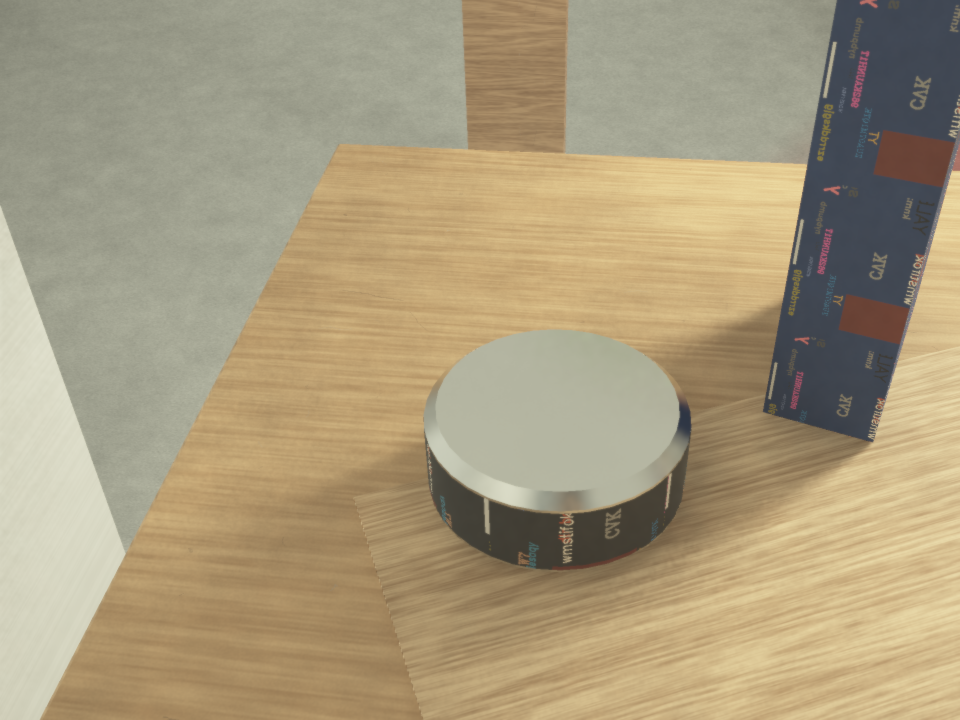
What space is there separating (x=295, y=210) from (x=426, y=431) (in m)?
1.469

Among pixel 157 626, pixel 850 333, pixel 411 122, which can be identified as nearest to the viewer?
pixel 157 626

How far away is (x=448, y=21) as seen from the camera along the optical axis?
2.349m

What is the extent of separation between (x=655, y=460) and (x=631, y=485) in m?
0.012

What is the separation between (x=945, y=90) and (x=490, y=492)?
16.8cm

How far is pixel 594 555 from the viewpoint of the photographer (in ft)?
1.070

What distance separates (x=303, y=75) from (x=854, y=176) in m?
1.963

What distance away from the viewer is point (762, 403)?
1.286ft

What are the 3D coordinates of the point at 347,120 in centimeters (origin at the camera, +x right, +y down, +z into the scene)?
(-24.5, -44.2, 199.9)

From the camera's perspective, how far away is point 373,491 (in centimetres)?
36.4

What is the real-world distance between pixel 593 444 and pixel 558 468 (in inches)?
0.59

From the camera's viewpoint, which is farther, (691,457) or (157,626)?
(691,457)

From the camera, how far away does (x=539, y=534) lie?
320 millimetres

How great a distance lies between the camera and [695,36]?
2246 millimetres

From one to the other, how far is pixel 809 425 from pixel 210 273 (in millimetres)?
1354

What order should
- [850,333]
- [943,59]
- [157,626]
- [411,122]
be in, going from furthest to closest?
[411,122] → [850,333] → [157,626] → [943,59]

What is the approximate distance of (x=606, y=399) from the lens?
0.344m

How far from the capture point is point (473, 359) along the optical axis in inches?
14.22

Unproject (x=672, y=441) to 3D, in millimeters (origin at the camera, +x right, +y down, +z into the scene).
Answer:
(58, 25, 328)

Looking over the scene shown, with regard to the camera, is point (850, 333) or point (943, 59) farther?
point (850, 333)

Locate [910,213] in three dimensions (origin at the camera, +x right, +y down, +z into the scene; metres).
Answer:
(0.127, -0.043, 0.319)

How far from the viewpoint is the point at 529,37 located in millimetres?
1551

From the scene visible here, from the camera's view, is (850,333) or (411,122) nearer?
(850,333)
